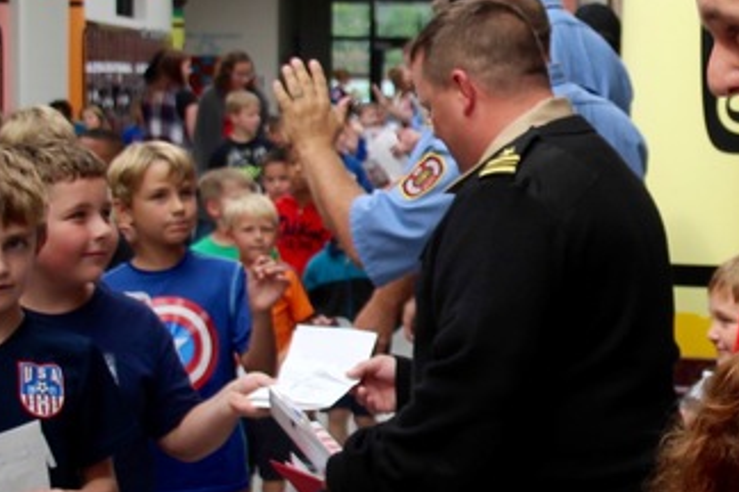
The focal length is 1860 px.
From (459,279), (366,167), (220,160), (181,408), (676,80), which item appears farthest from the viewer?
(366,167)

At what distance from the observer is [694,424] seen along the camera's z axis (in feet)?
7.18

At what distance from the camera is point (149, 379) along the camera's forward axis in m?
3.45

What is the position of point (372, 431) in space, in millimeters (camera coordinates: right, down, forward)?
(5, 289, 2899)

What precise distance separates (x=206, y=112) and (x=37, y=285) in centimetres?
816

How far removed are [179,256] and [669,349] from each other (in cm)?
175

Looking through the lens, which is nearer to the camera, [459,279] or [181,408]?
[459,279]

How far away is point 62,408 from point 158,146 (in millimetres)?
1231

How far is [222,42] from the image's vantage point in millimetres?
34333

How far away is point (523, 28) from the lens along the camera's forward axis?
3.10 m

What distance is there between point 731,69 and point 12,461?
156cm

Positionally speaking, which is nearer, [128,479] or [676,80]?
[128,479]

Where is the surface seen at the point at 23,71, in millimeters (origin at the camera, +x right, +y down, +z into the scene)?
(-3584, -1809, 19978)

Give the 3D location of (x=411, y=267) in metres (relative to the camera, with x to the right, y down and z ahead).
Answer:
(0.09, 0.05, 4.11)

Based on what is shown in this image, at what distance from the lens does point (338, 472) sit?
2.94 metres

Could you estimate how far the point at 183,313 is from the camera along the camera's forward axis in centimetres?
439

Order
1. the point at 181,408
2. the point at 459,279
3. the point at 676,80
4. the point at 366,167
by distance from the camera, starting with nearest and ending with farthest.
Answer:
1. the point at 459,279
2. the point at 181,408
3. the point at 676,80
4. the point at 366,167

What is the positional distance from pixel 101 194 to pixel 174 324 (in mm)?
873

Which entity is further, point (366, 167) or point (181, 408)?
point (366, 167)

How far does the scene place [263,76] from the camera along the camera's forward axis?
3261 centimetres

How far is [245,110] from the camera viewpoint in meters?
9.82

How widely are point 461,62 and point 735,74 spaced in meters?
1.32

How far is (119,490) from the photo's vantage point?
3408 millimetres
